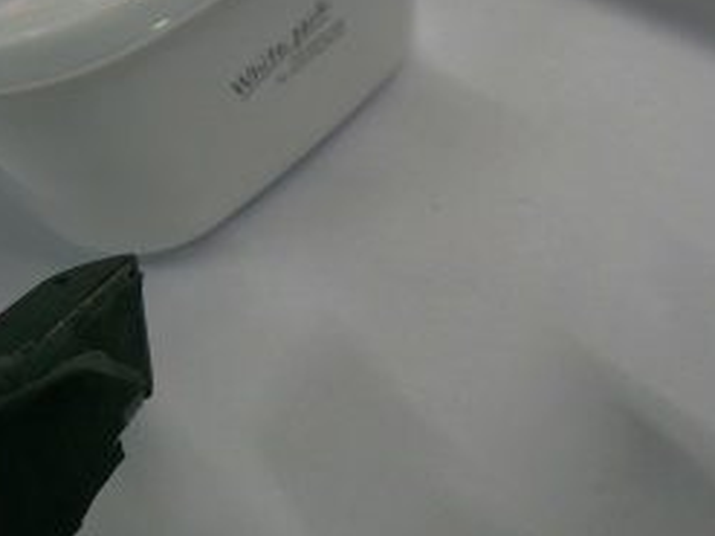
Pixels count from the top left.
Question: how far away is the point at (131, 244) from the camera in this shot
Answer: 138 mm

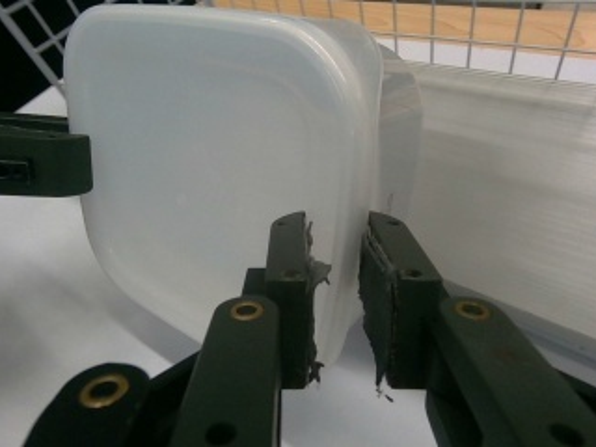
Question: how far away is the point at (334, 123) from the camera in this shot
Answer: 89 mm

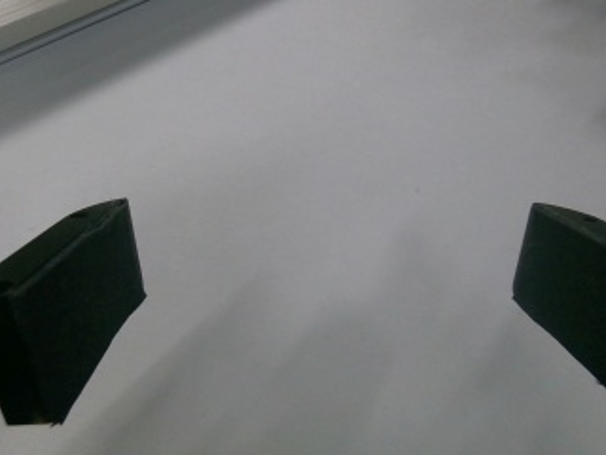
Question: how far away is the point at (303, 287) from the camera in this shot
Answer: 134 mm

